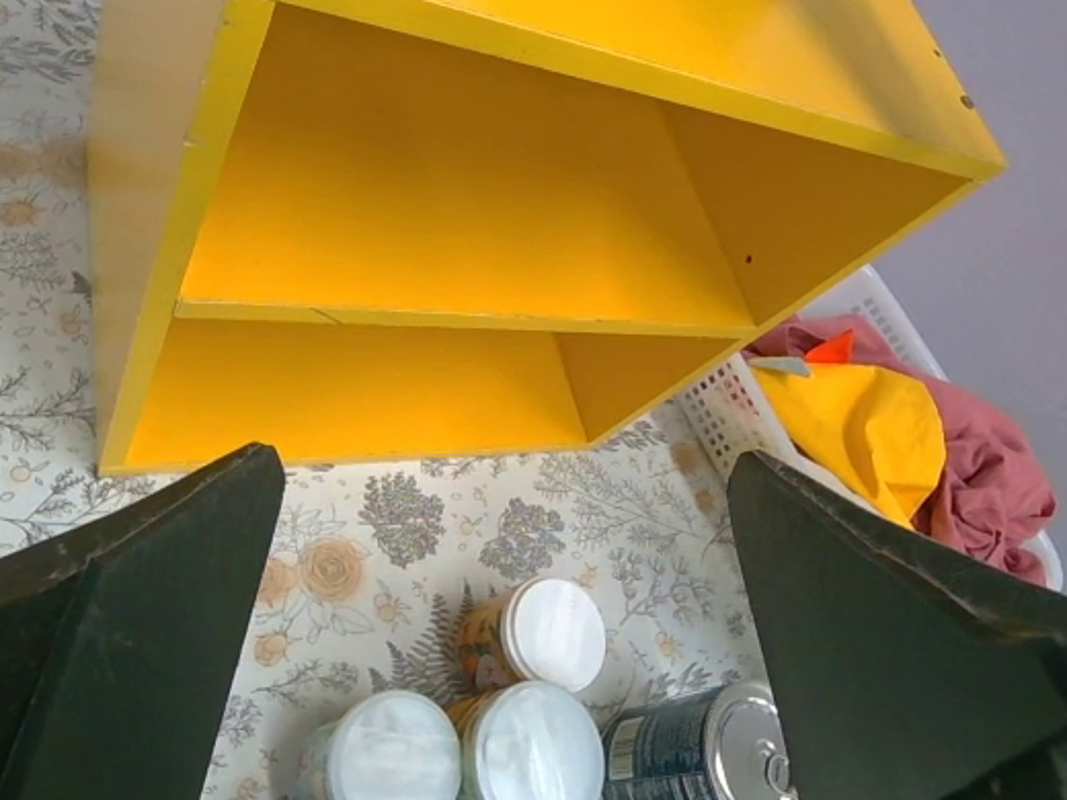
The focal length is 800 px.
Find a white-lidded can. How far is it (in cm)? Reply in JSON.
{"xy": [544, 630], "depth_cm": 44.8}
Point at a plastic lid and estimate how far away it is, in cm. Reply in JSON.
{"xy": [394, 757], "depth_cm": 38.2}
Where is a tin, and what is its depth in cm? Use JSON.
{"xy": [696, 764], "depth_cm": 42.7}
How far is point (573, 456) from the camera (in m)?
0.612
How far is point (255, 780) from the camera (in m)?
0.409
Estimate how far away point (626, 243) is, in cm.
44.9
